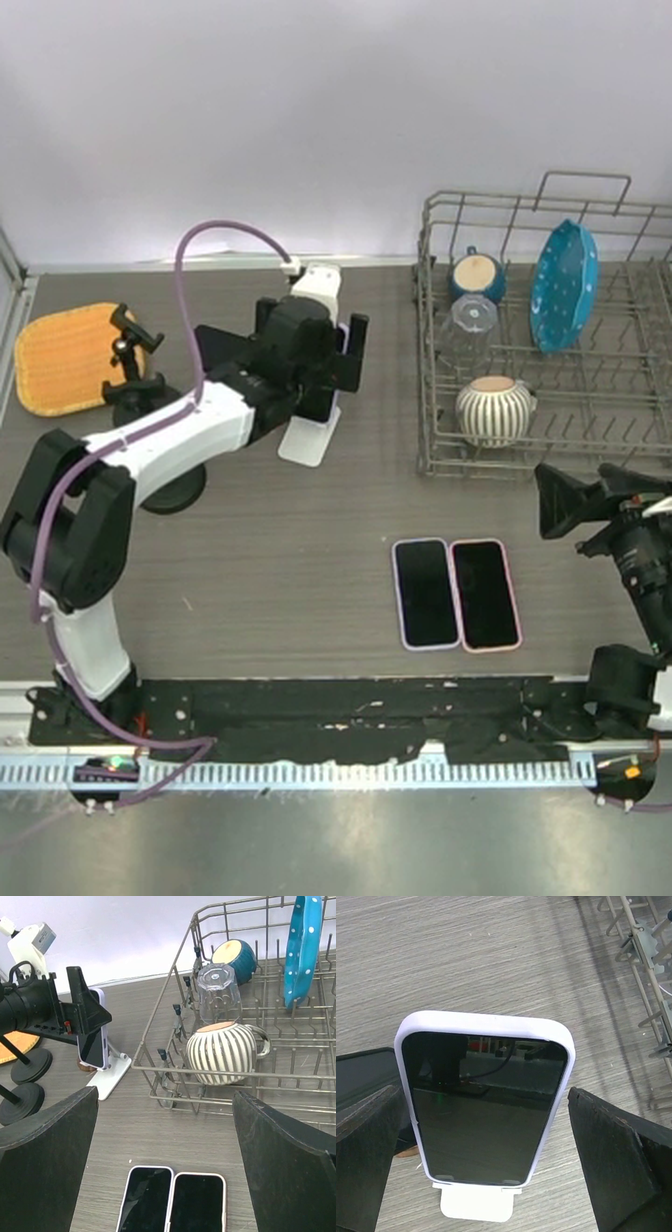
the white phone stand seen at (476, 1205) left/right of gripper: left
